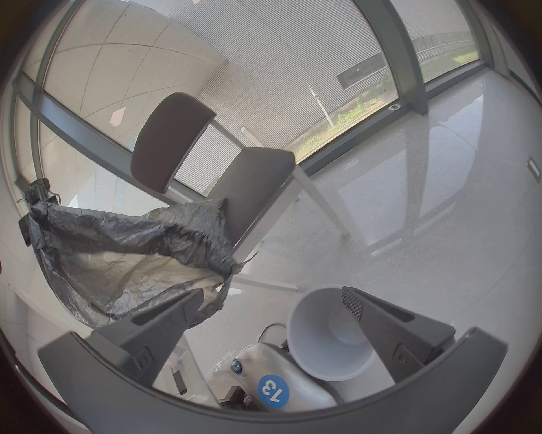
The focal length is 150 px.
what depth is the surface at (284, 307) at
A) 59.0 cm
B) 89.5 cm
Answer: A)
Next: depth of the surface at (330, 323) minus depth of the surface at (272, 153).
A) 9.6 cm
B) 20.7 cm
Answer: A)
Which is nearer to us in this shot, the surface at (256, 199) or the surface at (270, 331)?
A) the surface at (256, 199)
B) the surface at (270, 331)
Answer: A)
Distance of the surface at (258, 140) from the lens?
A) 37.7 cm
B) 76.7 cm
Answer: B)
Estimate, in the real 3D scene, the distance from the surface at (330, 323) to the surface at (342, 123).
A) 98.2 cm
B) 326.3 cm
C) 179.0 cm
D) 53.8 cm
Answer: A)
